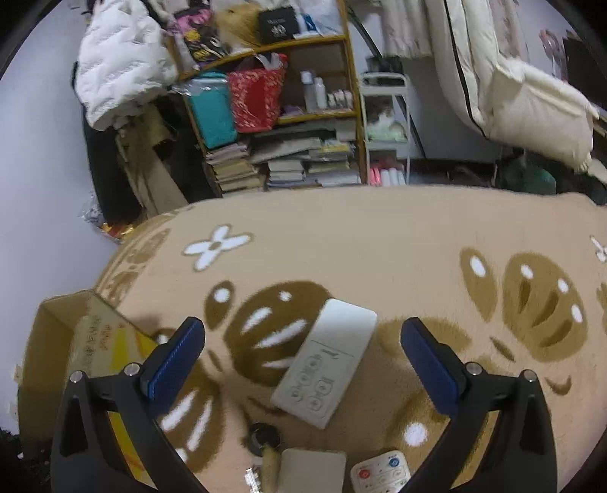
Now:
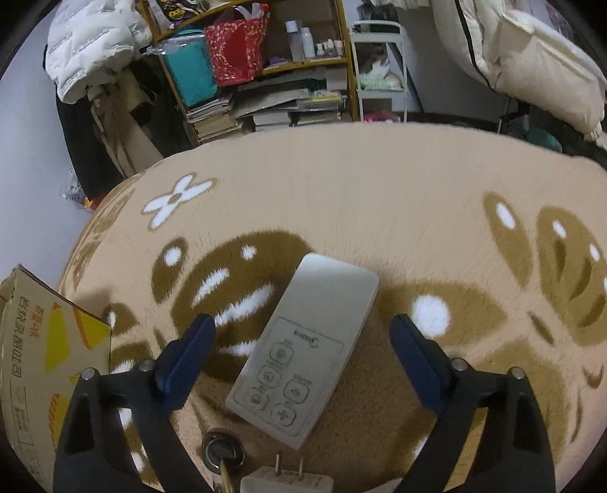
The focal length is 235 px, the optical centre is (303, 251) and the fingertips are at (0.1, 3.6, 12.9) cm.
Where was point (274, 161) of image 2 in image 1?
[300, 223]
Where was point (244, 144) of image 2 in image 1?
[272, 202]
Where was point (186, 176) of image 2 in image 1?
[222, 227]
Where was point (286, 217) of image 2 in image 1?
[312, 271]
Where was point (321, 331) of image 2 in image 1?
[339, 348]
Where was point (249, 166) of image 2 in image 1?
[279, 226]
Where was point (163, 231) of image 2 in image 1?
[209, 274]
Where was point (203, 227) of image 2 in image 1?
[245, 274]
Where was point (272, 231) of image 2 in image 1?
[302, 282]
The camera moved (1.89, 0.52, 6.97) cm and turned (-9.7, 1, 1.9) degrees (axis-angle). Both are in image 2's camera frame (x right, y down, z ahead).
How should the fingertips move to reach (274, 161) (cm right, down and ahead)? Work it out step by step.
Same point in image 1: (300, 223)
Lens distortion: too large to triangulate
Depth by eye ≈ 24.0 cm
Right of the camera ≈ -3.2 cm
Down from the camera ≈ -9.7 cm
Offset = (right, down, depth) - fingertips = (-3.2, -9.7, 24.0) - (0.1, 3.6, 12.9) = (-3.3, -13.3, 11.1) cm
Would closing now pinch that exact spot? no
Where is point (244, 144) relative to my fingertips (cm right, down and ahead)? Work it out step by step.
Same point in image 1: (272, 202)
Lens distortion: too large to triangulate
Depth by eye ≈ 28.8 cm
Right of the camera ≈ -8.1 cm
Down from the camera ≈ -14.6 cm
Offset = (right, down, depth) - fingertips = (-8.1, -14.6, 28.8) - (0.1, 3.6, 12.9) = (-8.2, -18.2, 15.9) cm
Would closing now pinch that exact spot? no
